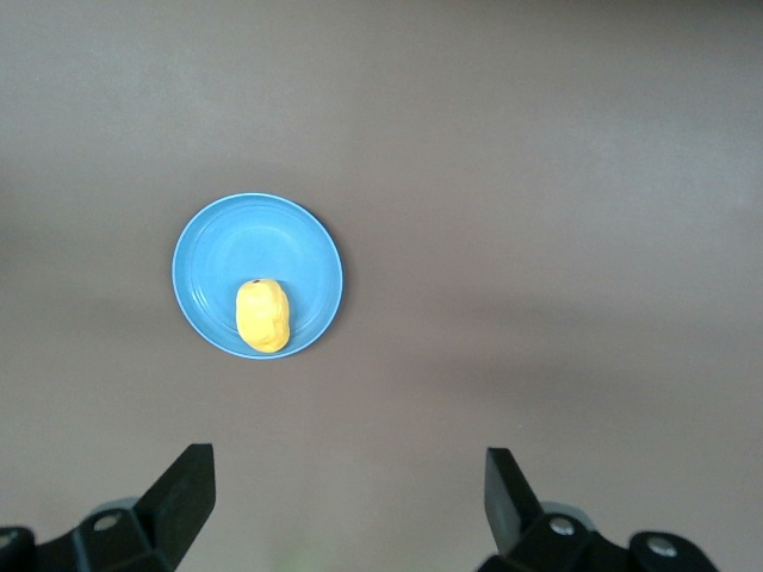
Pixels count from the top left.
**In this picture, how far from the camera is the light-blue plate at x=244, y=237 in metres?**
0.546 m or so.

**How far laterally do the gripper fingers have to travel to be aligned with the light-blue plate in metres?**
For the light-blue plate: 0.151 m to the left.

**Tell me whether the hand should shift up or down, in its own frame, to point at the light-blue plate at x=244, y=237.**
The gripper should go up.

